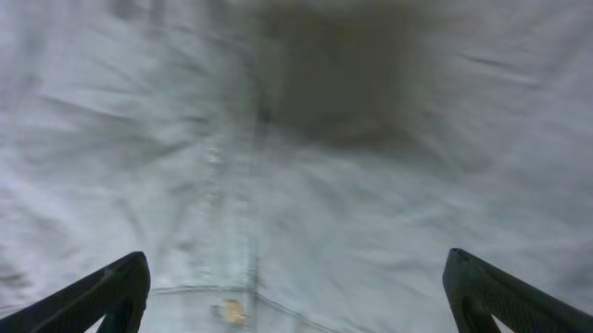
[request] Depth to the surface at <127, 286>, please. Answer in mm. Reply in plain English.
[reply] I'd say 86 millimetres.
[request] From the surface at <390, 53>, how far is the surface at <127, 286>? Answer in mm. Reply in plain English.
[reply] I'd say 183 millimetres.
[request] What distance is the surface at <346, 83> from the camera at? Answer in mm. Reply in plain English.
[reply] Close to 194 millimetres.
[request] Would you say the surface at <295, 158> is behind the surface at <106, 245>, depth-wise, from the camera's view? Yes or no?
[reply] No.
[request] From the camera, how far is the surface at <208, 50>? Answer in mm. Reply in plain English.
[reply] Approximately 212 millimetres.
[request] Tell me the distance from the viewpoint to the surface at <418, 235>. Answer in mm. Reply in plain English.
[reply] Approximately 189 millimetres.
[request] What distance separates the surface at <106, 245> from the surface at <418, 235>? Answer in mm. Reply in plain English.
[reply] Estimated: 232 millimetres.
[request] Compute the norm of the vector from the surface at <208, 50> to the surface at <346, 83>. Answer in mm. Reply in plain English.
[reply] That's roughly 100 millimetres.
